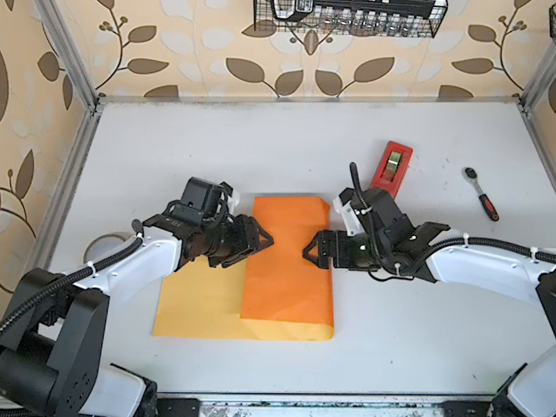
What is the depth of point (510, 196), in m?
1.034
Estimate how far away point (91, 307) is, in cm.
44.8
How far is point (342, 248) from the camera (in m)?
0.798
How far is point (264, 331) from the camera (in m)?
0.840
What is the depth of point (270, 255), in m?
0.879
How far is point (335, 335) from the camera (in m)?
0.845
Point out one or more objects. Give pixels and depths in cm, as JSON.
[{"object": "ratchet wrench red handle", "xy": [469, 173], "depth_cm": 106.3}]
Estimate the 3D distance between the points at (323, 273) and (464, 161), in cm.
48.1
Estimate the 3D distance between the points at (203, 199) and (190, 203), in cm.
2.2
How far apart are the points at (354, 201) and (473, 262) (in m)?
0.225
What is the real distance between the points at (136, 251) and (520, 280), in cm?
44.9
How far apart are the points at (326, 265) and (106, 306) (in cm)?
43.3
